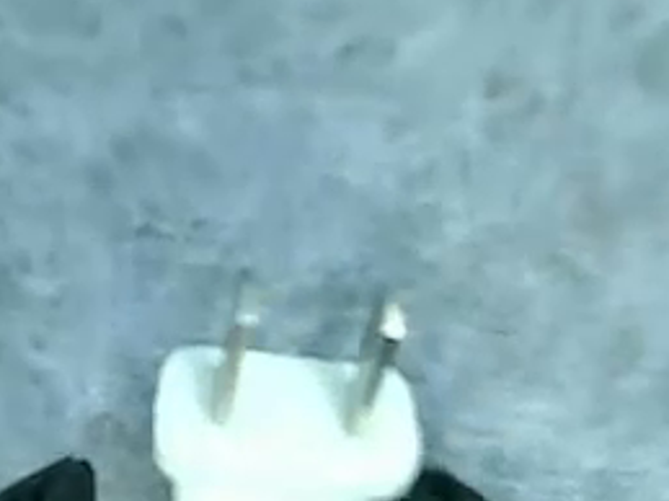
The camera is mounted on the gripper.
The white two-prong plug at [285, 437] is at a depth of 10.5 centimeters.
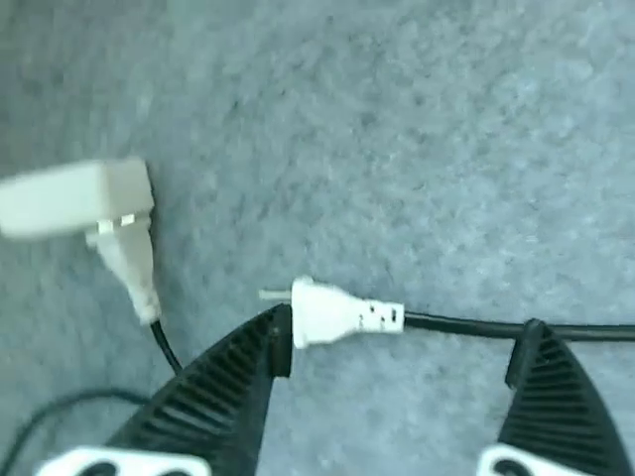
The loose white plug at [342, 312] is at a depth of 15.4 centimeters.
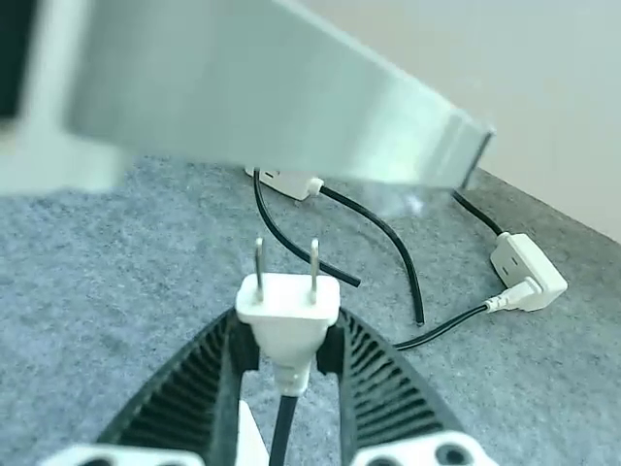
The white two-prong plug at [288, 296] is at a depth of 10.8 centimeters.
